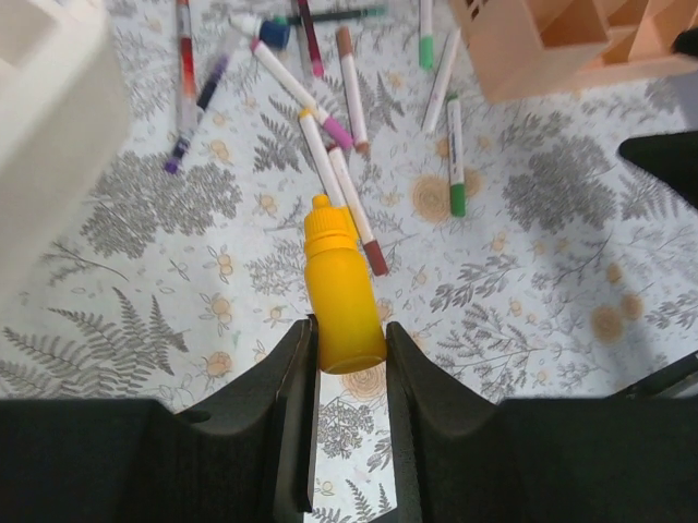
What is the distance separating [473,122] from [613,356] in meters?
0.274

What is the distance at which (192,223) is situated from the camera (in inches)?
14.68

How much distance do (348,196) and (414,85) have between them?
5.66 inches

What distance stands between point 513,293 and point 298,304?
206 millimetres

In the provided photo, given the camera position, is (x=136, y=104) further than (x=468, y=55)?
No

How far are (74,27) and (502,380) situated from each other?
396 millimetres

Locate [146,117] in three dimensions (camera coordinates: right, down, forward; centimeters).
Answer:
(-16.3, -11.6, 38.0)

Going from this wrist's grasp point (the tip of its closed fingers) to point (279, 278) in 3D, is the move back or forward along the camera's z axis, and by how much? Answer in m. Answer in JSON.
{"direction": "forward", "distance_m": 0.234}

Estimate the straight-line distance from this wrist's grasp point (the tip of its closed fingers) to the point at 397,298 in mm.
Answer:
263

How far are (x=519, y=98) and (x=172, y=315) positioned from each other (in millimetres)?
403

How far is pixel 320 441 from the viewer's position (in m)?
0.366

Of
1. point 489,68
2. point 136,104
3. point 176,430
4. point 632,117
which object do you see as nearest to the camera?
point 176,430

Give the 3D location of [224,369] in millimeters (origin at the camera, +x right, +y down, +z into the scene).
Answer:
(-95, 83, 357)

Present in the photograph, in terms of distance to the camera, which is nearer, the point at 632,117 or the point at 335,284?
the point at 335,284

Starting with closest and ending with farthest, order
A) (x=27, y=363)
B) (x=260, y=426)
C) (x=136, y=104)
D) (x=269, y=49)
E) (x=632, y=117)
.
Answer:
(x=260, y=426) → (x=27, y=363) → (x=136, y=104) → (x=269, y=49) → (x=632, y=117)

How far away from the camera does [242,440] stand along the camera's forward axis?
0.052m

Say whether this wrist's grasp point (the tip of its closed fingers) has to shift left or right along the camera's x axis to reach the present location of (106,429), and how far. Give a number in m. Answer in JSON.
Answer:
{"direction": "left", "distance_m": 0.018}

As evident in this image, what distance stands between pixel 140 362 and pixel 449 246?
0.276m

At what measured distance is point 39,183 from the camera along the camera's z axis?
0.167 m

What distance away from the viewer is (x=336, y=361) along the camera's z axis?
0.443 feet

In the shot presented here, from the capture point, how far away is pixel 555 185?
0.482 metres

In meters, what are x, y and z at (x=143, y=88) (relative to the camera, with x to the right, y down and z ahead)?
(-0.167, -0.141, 0.384)

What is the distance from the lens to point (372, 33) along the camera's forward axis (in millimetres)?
458

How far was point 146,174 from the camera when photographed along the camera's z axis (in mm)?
371

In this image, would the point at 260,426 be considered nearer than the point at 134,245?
Yes

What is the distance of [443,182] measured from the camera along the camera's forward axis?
0.445 meters

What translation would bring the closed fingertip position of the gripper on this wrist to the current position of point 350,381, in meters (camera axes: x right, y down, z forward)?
(0.000, 0.078, 0.233)
